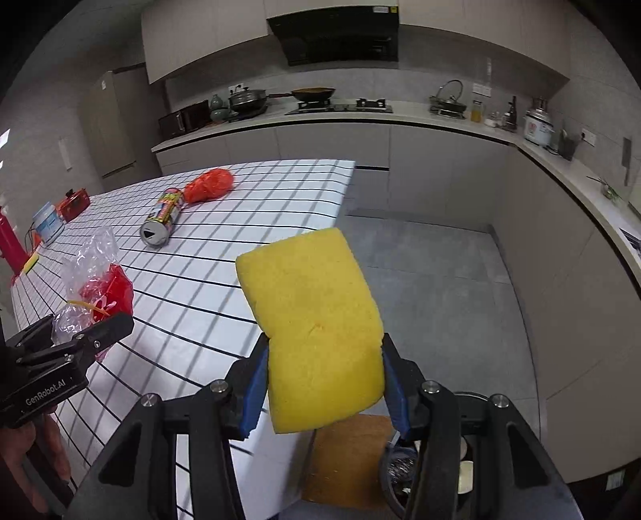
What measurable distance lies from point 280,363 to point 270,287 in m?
0.04

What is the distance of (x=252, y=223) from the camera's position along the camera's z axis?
347 millimetres

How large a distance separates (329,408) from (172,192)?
456 mm

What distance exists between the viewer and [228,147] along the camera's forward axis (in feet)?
5.22

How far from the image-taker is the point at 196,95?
1.74 m

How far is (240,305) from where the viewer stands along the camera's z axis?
0.24 meters

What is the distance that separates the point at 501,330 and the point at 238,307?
136.7cm

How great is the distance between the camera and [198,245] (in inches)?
12.75

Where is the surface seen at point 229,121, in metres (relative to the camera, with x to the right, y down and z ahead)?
(-0.783, -1.291, 1.652)

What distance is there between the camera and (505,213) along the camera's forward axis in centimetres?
129.0

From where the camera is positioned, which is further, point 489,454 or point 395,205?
point 395,205

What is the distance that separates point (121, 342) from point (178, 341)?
9.2cm

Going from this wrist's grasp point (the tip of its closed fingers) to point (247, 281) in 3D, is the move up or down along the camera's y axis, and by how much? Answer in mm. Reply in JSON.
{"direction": "up", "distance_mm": 33}

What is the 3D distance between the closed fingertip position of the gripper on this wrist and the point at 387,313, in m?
1.16

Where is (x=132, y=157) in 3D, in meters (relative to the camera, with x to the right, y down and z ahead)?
(-1.774, -1.104, 1.563)

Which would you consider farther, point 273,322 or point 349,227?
point 349,227

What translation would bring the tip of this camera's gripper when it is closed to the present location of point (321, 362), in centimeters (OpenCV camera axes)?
(-0.2, 0.0, -3.0)

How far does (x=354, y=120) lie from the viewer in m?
1.32

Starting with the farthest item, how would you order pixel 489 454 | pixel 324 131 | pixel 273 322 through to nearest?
pixel 324 131
pixel 273 322
pixel 489 454

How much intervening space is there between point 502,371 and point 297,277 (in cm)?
128.1

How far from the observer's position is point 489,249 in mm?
1494

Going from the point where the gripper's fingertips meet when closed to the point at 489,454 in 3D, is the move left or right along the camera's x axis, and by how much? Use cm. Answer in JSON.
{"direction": "right", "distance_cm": 4.8}

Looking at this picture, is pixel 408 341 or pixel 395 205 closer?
pixel 408 341

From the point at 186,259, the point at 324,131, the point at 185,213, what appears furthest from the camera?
the point at 324,131

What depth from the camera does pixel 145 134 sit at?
162.1 cm

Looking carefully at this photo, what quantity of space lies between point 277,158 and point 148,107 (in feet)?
5.33

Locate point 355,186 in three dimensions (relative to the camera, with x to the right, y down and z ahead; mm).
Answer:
(235, -634, 1658)
